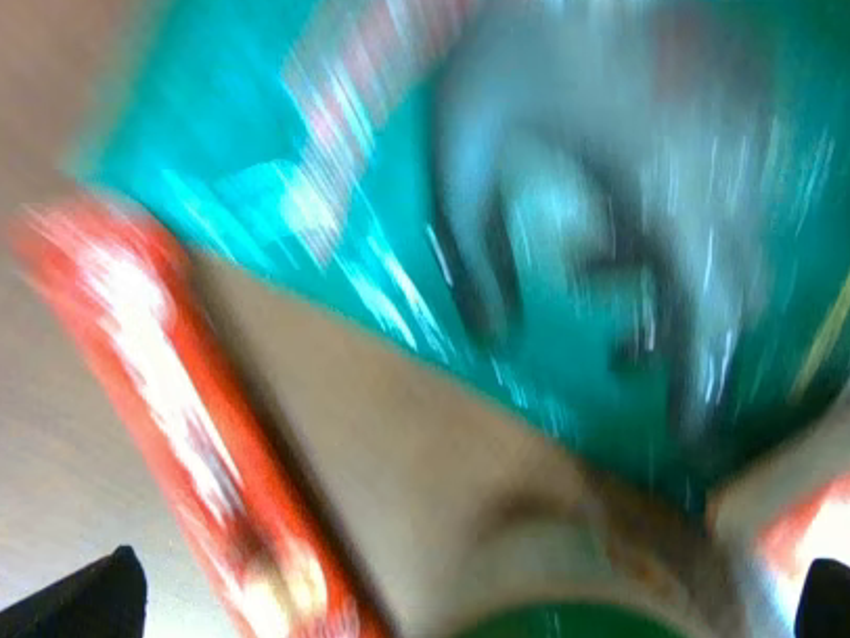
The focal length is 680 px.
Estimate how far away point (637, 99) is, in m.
0.161
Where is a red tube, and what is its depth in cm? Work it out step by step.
Location: (208, 448)
Edge pixels: (163, 491), (265, 434)
Size in pixels = sqrt((265 - 163)^2 + (491 - 434)^2) = 117 px
Real size: about 2.9 cm
Depth = focal length * real size / size in pixels = 680 * 2.9 / 117 = 16.9 cm
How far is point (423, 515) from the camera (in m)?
0.170
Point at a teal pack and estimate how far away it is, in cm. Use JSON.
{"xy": [645, 220], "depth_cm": 16.2}
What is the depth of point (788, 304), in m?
0.160
